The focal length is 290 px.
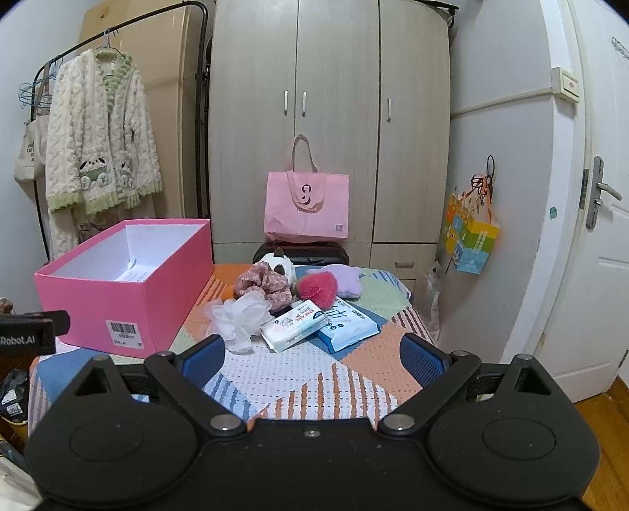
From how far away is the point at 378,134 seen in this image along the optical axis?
111.9cm

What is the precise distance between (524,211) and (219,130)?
1149mm

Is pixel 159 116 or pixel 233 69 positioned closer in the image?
pixel 233 69

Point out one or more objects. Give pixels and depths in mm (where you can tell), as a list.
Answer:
- open pink box (118, 299): 284 mm
- lilac star cushion (346, 281): 493 mm
- white plush (277, 265): 463 mm
- pink tote (307, 204): 1094 mm
- floral scrunchie (269, 285): 423 mm
- white mesh puff (240, 318)

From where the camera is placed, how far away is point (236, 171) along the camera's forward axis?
1.13 metres

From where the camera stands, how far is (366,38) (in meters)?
0.94

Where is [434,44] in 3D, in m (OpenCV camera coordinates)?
(0.570, -1.049, 0.953)

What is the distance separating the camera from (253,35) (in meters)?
0.90

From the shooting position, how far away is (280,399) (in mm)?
289

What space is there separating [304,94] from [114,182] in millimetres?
817

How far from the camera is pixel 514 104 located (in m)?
0.68

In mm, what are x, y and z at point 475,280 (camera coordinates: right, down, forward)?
(642, 31, 1016)

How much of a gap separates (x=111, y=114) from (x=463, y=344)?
5.563ft

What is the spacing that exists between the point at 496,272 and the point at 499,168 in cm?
36.7

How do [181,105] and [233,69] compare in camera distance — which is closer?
[233,69]

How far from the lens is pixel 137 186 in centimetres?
105.1

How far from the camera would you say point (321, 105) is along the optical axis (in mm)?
1053

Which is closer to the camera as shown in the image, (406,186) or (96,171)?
(96,171)
